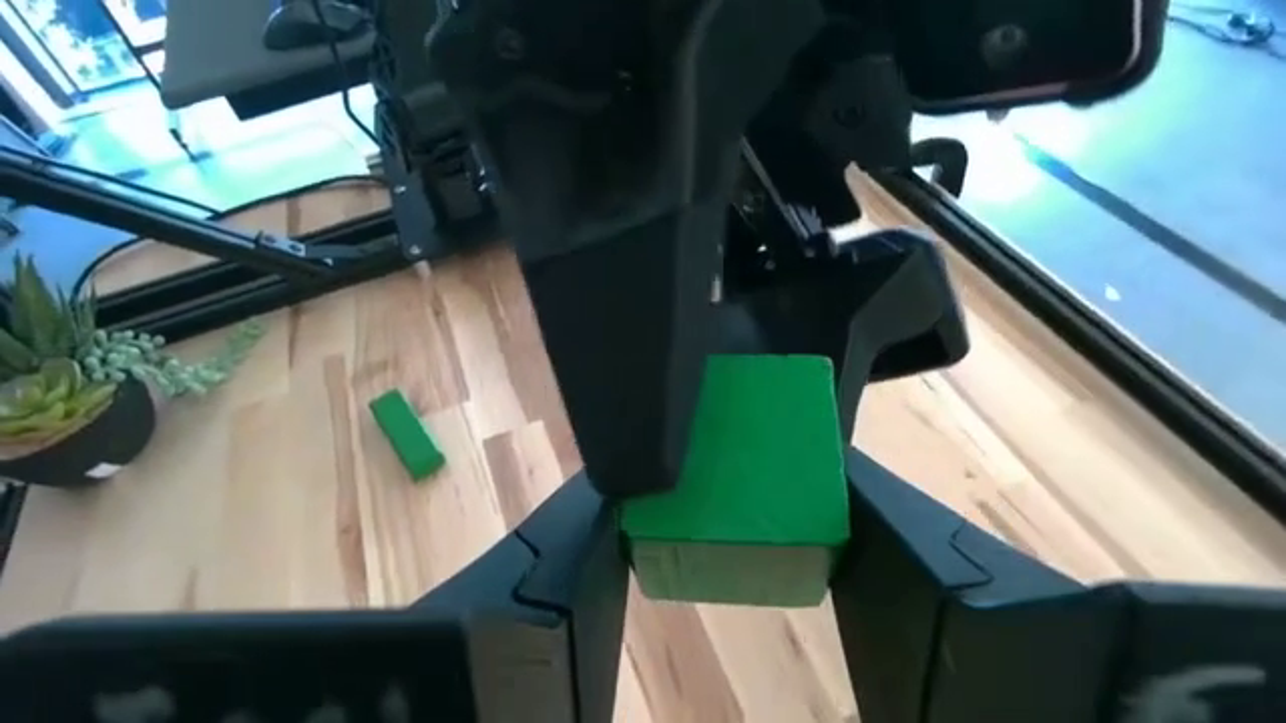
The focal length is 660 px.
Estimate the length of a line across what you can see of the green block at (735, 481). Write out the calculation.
Actual size ~ 3.8 cm
Endpoints: (735, 356), (735, 603)
Apparent size = 603 - 356 = 247 px
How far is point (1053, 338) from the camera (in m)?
0.469
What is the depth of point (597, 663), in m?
0.079
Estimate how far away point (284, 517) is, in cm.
42.7
